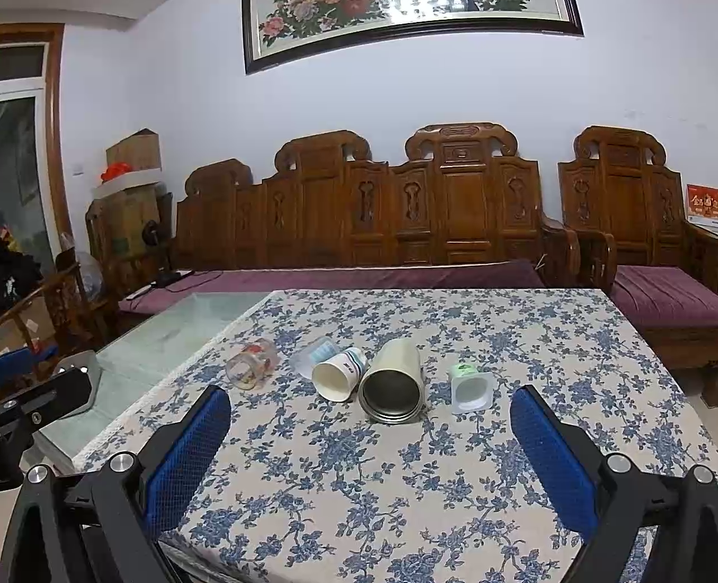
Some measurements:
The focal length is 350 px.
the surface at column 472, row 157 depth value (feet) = 4.7
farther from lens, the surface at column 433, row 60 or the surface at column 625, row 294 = surface at column 433, row 60
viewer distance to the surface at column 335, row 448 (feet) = 1.4
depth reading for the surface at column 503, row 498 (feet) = 1.0
